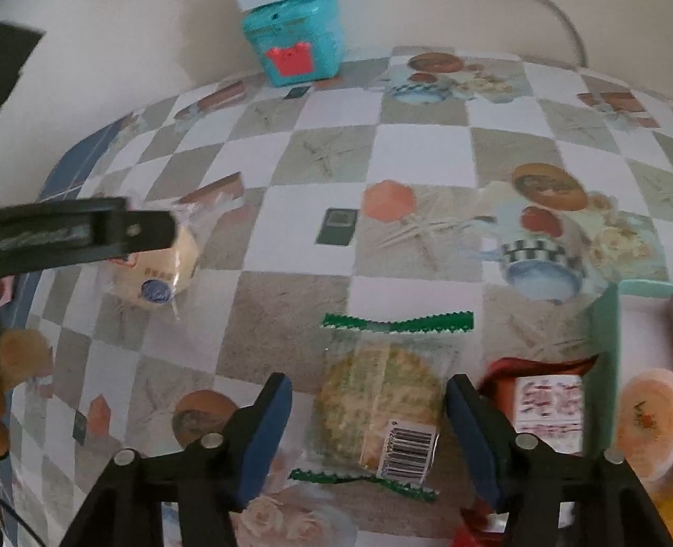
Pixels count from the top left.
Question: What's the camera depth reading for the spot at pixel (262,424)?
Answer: around 7.9 cm

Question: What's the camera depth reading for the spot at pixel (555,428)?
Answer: around 8.6 cm

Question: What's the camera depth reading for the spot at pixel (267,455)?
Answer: around 7.5 cm

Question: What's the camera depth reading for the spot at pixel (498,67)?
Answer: around 22.6 cm

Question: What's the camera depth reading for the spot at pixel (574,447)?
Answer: around 8.0 cm

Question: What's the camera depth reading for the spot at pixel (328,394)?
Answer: around 11.6 cm

